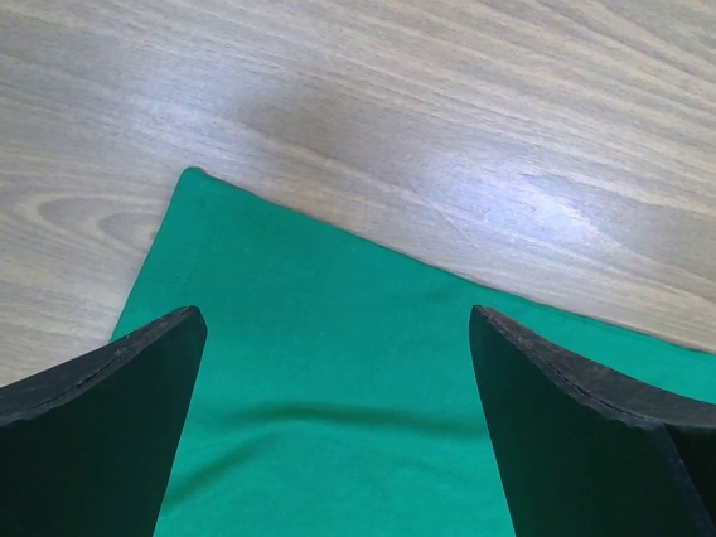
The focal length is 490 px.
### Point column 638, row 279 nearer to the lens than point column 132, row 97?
no

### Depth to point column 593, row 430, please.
7.4 cm

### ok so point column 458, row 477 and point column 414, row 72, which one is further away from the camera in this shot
point column 458, row 477

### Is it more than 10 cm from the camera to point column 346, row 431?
yes

